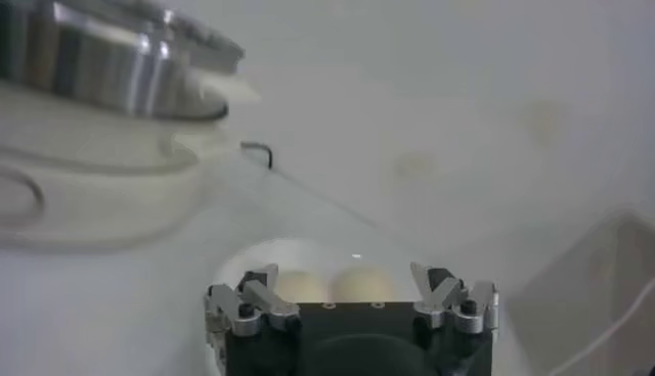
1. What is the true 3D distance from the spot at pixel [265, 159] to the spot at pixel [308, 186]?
3.7 inches.
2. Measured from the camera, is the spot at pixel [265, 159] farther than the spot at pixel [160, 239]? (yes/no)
Yes.
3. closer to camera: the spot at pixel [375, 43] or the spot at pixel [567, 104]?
The spot at pixel [567, 104].
